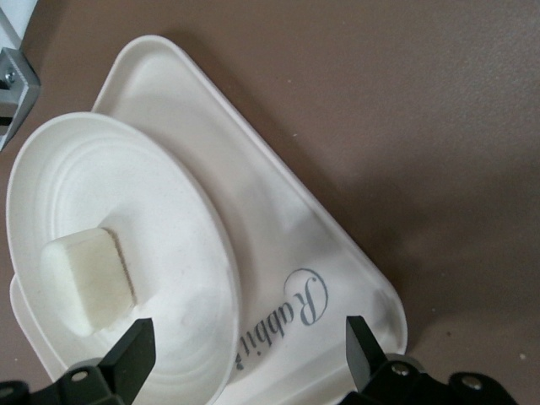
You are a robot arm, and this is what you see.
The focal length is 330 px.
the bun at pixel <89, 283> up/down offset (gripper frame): 0.003 metres up
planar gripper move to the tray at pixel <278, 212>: 0.014 metres right / 0.054 metres up
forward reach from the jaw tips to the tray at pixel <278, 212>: 0.012 metres
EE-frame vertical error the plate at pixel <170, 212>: 0.050 metres up
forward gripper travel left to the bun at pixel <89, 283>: 0.048 metres
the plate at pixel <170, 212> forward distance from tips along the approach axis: 0.046 metres
